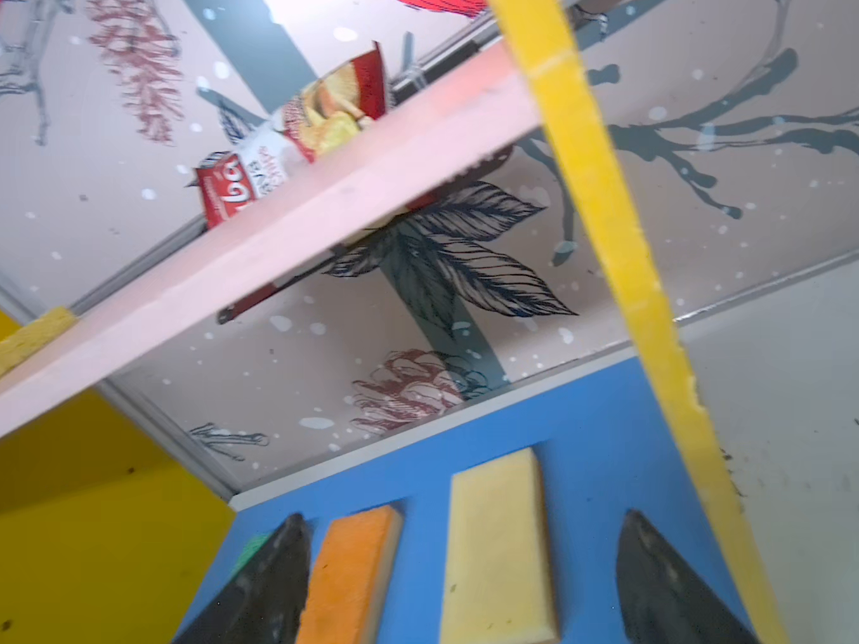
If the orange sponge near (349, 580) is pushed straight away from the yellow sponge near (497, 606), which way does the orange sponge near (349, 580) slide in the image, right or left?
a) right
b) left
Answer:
b
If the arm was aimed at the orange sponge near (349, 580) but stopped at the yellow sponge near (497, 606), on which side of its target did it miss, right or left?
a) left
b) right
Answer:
b
